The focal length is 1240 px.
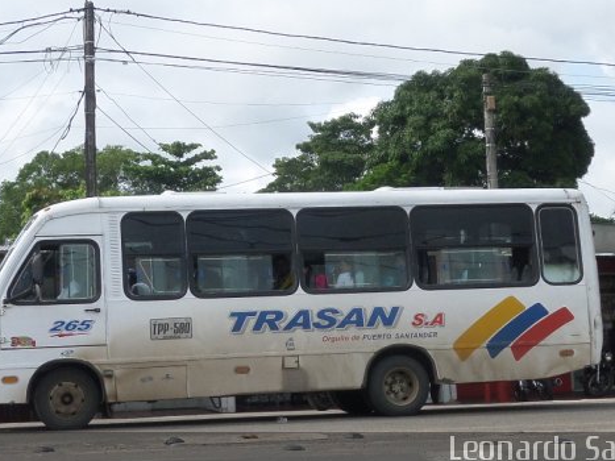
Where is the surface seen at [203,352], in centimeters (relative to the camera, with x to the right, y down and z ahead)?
(-130, 153, 1549)

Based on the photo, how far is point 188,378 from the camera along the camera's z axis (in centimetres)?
1547

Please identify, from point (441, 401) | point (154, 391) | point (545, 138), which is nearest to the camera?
point (154, 391)

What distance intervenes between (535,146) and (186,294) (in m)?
23.6

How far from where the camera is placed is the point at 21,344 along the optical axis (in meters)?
14.8

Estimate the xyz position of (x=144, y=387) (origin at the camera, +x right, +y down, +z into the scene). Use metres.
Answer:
(-2.03, 1.95, 15.32)

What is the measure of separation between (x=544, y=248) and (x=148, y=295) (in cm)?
542

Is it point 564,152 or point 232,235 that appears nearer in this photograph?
point 232,235

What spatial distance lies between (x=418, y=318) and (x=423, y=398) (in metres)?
1.06

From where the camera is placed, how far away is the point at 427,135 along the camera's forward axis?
38.5 metres

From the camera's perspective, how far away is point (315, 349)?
15916 millimetres

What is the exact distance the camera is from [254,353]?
15.7 meters

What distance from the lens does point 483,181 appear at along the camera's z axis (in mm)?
37880

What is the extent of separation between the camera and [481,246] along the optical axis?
1657 cm

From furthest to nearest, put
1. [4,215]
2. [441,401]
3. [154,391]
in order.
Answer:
[4,215]
[441,401]
[154,391]

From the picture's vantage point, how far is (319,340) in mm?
15925

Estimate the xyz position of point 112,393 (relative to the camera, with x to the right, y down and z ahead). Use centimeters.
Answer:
(-240, 200, 1519)

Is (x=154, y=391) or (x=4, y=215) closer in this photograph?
(x=154, y=391)

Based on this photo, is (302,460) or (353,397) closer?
(302,460)

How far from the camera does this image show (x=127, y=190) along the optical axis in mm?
58503

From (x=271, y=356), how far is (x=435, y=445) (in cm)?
396

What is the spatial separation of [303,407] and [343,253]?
21.6ft

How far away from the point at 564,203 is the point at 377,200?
8.71 feet
